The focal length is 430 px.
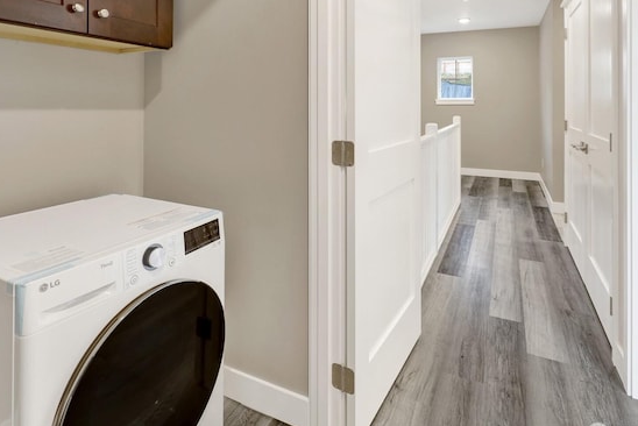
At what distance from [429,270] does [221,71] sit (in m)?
2.21

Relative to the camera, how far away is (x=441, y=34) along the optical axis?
7636 millimetres

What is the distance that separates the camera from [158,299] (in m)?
1.08

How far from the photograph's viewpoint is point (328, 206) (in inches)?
55.9

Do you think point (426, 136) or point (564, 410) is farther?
point (426, 136)

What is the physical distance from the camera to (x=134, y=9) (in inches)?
60.8

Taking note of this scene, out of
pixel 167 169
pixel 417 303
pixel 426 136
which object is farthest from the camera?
pixel 426 136

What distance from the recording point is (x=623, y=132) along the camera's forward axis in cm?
173

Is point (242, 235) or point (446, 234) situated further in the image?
point (446, 234)

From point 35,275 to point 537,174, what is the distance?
7822mm

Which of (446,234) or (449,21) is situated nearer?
(446,234)

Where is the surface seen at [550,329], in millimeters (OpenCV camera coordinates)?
(1250, 632, 2319)

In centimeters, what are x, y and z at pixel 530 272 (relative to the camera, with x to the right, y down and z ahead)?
(155, 44, 313)

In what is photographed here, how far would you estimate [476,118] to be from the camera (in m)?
7.68

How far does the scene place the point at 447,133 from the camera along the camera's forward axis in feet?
13.7

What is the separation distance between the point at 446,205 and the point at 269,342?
9.86ft

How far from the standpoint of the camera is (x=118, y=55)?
5.81 ft

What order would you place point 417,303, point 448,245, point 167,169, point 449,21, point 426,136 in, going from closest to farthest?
point 167,169 < point 417,303 < point 426,136 < point 448,245 < point 449,21

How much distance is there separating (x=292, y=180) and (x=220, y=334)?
1.84 ft

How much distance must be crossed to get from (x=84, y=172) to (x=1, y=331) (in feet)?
3.31

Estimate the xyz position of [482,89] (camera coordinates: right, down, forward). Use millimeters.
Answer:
(2919, -2214, 7542)

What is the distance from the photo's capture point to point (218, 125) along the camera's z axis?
1664 mm

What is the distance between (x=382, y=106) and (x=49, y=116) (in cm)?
124
